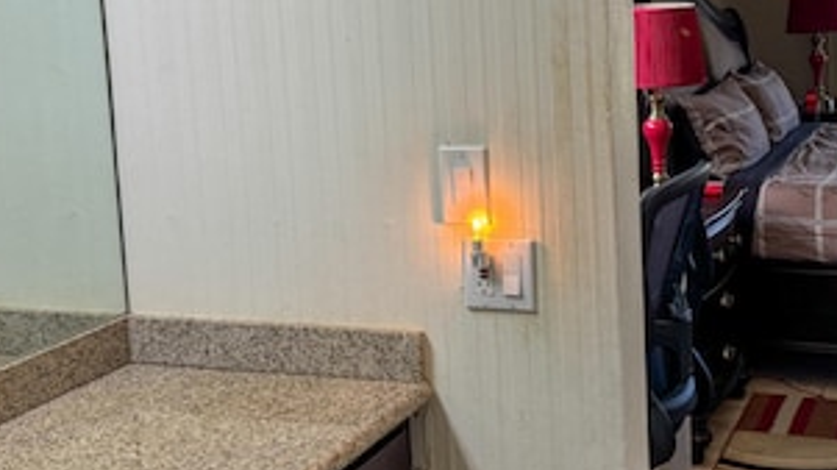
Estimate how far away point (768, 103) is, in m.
5.40
